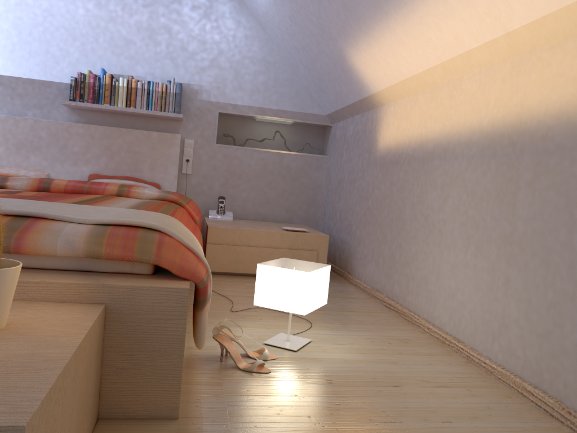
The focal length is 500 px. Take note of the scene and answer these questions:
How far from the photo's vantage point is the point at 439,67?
245 centimetres

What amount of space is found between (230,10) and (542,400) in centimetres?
373

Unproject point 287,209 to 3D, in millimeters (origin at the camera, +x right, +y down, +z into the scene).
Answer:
(-8, -63, 4453)

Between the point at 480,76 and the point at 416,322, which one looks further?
the point at 416,322

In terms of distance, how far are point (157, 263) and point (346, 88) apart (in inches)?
102

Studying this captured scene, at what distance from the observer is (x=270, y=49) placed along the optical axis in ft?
14.2

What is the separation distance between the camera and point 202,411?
4.61 feet

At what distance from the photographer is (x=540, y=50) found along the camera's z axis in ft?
5.96

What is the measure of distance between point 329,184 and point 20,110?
2.59 m

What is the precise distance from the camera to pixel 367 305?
9.56ft

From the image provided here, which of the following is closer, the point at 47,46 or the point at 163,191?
the point at 163,191

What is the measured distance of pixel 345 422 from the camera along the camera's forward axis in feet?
4.65

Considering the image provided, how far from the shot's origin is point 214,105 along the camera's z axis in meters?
4.26

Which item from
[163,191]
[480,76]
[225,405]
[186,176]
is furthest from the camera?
[186,176]

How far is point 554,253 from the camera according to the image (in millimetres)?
1670

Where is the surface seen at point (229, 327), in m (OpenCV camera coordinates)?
(-0.22, 0.41, 1.84)

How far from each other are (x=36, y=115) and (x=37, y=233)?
3.09 metres

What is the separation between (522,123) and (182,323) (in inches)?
56.5

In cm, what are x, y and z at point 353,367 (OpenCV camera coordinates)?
(24, 56, 186)

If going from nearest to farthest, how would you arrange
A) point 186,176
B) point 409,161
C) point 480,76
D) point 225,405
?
1. point 225,405
2. point 480,76
3. point 409,161
4. point 186,176

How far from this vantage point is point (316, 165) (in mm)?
4474

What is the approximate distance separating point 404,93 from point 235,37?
6.25 ft

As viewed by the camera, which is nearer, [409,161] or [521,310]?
[521,310]
